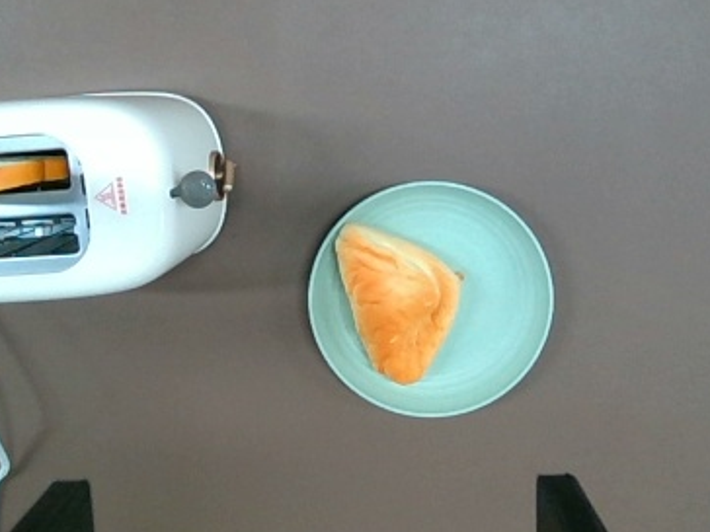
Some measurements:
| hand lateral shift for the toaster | Left by 6 inches. |
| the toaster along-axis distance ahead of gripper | 13 inches. |
